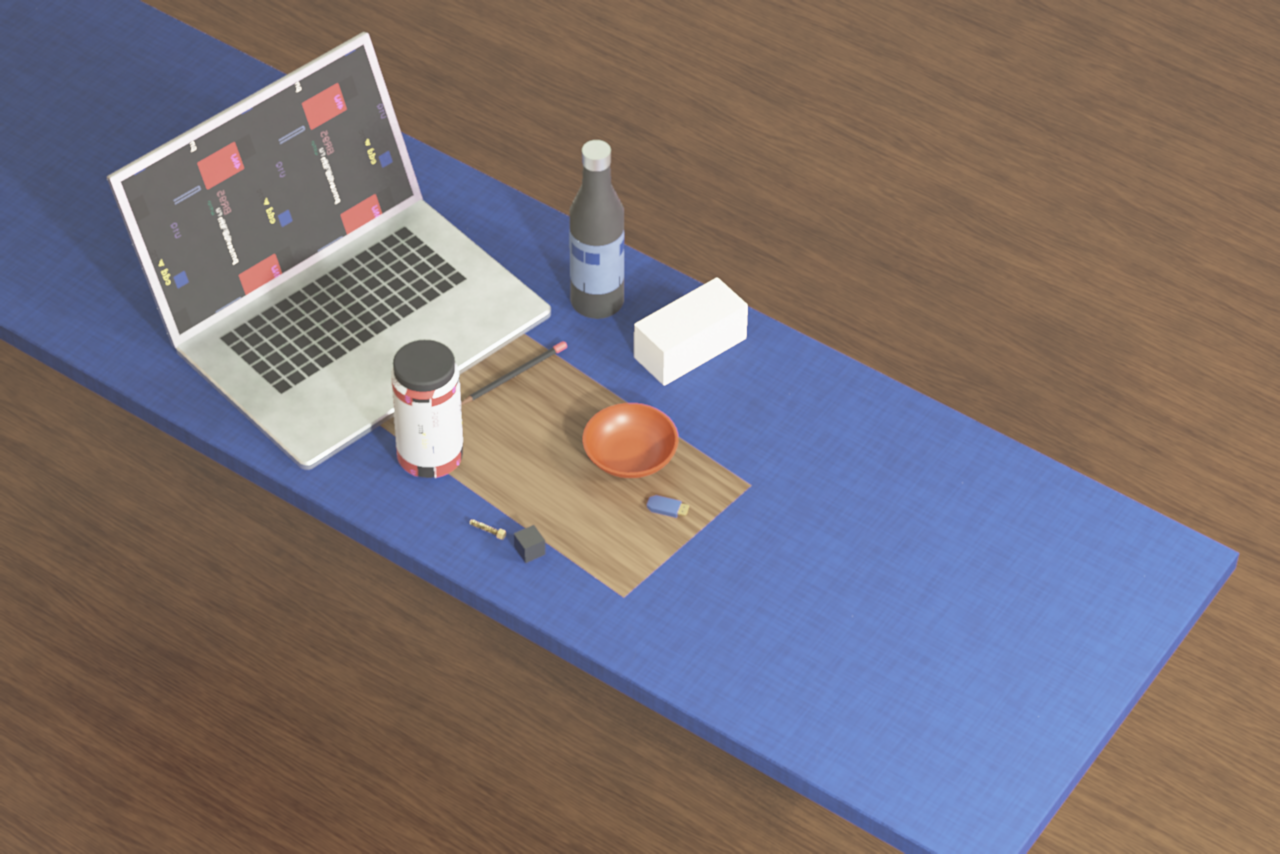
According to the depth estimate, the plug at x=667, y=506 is 3.29 metres from the camera.
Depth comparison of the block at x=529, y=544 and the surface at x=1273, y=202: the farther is the surface at x=1273, y=202.
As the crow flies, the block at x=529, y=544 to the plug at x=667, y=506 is 0.16 metres.
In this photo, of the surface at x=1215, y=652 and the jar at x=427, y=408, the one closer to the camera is the jar at x=427, y=408.
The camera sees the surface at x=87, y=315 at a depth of 3.48 metres.
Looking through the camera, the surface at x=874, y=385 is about 3.42 metres away.
